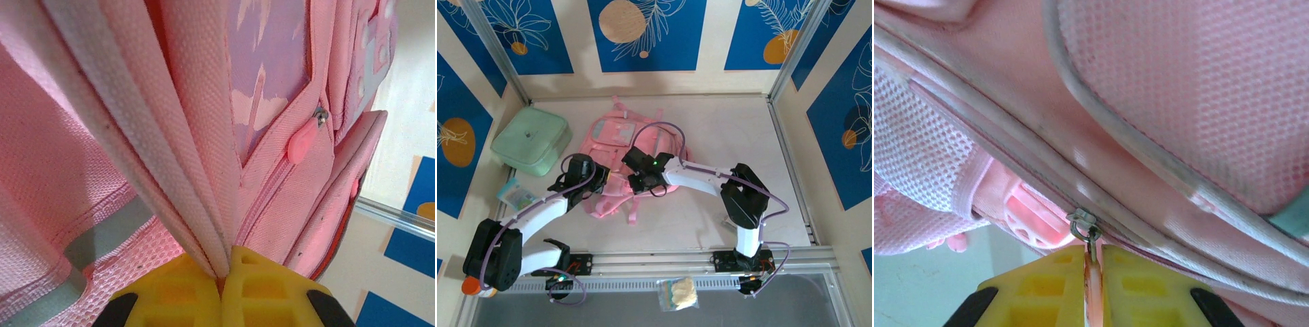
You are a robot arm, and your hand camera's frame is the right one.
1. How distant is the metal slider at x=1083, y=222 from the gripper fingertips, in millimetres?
16 millimetres.
